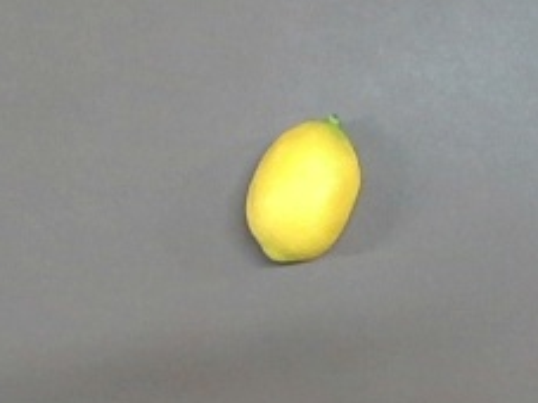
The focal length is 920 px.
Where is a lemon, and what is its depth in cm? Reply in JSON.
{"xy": [304, 188], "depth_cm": 52.7}
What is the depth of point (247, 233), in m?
0.585
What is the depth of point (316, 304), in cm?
59.3
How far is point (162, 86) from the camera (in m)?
0.570
